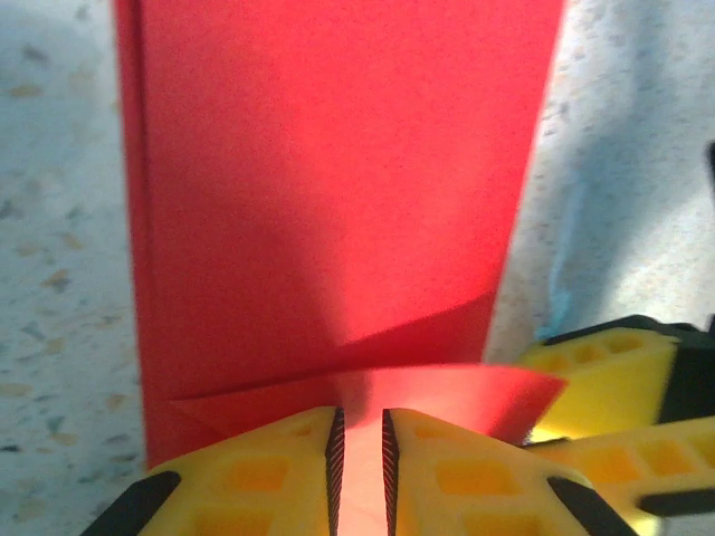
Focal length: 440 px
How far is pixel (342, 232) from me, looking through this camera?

The camera is 0.085 m from pixel (342, 232).

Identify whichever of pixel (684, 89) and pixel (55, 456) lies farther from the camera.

Pixel (684, 89) lies farther out.

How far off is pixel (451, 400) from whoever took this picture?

Around 0.119 m.

